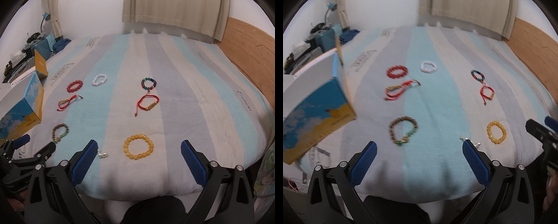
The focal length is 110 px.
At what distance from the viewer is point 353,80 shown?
31.0 centimetres

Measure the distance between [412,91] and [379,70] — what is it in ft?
0.571

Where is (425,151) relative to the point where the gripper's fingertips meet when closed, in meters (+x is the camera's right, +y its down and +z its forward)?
(0.012, 0.037, 0.060)

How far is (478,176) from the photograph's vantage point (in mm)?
65

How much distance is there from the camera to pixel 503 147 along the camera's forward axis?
0.622 ft

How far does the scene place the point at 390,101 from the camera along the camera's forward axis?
255 mm

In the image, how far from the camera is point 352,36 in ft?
2.422

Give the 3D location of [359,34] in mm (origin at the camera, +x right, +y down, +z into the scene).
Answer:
(-664, -861, 769)

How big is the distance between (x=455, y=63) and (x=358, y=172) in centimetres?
47.5

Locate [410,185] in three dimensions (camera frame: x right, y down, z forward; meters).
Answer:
(-0.015, 0.127, 0.153)

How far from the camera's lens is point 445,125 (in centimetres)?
22.4

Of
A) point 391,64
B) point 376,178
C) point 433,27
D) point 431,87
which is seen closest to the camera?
point 376,178

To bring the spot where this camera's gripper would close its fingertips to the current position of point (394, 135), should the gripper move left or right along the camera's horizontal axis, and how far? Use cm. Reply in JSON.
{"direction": "left", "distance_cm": 5.0}

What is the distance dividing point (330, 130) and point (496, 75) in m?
0.653

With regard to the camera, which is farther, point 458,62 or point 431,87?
point 458,62

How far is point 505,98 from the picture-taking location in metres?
0.289

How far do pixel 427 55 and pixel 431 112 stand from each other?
332mm

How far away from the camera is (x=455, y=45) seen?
1.950ft

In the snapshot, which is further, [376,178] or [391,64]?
[391,64]

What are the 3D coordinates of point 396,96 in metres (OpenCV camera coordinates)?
(-0.058, -0.041, 0.264)

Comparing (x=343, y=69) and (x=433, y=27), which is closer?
(x=343, y=69)

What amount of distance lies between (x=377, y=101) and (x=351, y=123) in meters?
0.088

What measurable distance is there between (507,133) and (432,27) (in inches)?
46.89

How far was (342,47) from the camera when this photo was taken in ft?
2.159

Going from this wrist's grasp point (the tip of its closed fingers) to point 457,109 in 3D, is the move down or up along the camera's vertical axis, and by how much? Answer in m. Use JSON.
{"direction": "up", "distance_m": 0.044}

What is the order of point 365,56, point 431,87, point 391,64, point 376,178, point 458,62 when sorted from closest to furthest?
point 376,178
point 431,87
point 391,64
point 458,62
point 365,56

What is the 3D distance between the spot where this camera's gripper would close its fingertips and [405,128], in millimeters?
91
